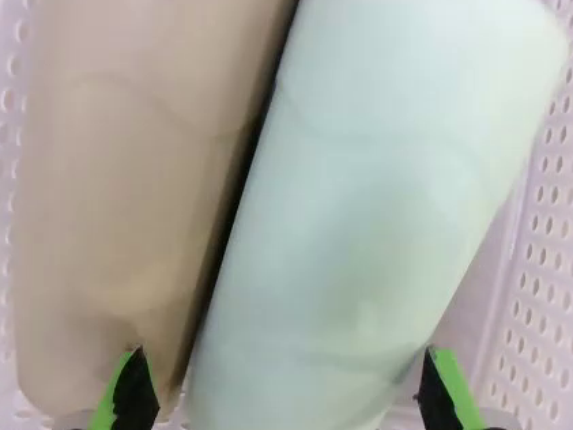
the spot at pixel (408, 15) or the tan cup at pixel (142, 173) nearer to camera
The spot at pixel (408, 15).

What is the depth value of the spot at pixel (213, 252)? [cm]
15.0cm.

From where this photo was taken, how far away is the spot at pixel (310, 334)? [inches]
5.1in.

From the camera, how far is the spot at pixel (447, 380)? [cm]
11.5cm.

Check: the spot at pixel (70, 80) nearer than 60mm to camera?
No.

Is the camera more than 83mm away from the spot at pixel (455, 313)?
Yes.

